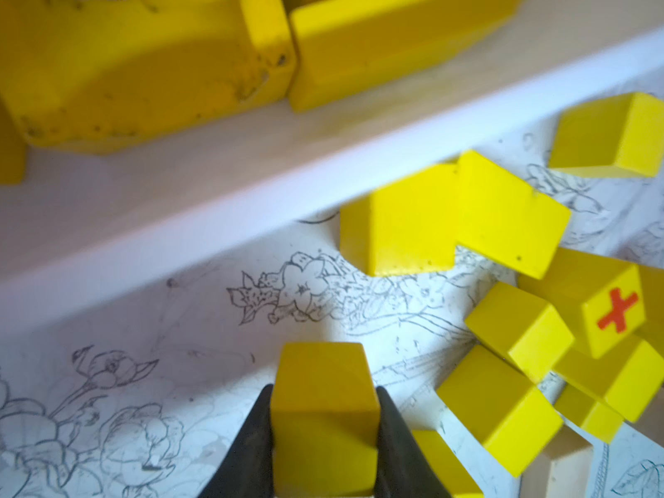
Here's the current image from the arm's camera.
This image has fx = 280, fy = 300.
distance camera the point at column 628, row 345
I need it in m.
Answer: 0.124 metres.
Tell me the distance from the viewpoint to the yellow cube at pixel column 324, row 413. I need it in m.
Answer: 0.073 metres.
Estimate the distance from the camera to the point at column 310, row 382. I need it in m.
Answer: 0.082 metres.
